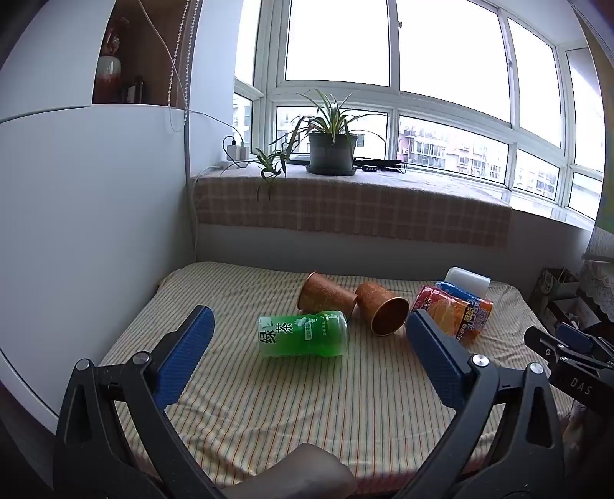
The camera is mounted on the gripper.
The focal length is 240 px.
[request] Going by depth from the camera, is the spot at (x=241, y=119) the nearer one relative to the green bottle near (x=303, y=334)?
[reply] no
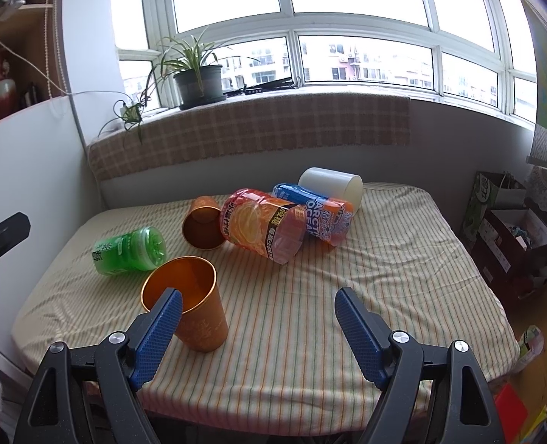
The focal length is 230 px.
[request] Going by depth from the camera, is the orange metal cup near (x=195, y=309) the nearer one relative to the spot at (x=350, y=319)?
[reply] no
